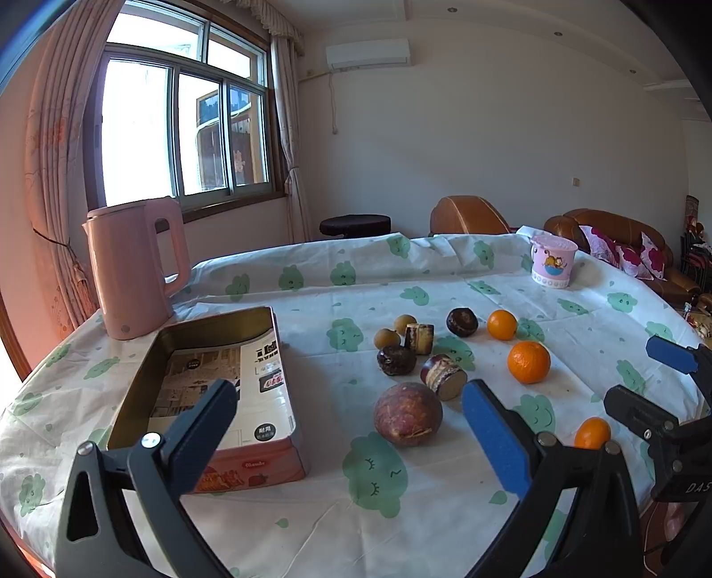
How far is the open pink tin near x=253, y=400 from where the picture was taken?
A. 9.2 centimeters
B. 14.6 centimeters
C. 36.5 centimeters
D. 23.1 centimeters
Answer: D
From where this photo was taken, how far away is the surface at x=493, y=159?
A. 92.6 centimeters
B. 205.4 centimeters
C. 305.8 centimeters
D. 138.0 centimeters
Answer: B
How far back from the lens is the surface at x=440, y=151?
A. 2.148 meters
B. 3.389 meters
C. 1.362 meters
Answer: A
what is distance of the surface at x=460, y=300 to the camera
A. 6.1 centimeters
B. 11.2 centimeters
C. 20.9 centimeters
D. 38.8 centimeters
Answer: D
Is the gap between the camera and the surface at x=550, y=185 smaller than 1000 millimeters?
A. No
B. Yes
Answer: A
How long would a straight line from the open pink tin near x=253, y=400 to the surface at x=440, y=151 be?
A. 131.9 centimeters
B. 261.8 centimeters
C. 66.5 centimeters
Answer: B
